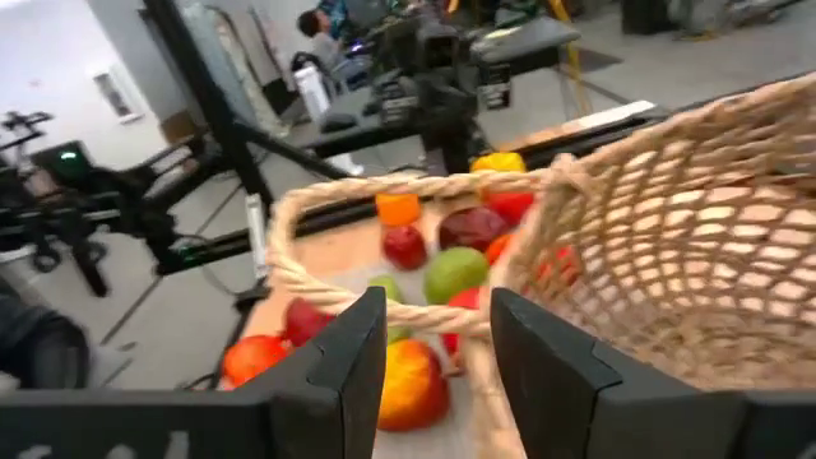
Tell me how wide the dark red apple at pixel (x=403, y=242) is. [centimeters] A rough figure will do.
The dark red apple at pixel (x=403, y=242): about 6 centimeters.

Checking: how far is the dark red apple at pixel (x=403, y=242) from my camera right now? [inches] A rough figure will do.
I'd estimate 22 inches.

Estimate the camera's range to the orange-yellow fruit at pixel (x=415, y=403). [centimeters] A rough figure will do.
The orange-yellow fruit at pixel (x=415, y=403) sits about 34 centimeters away.

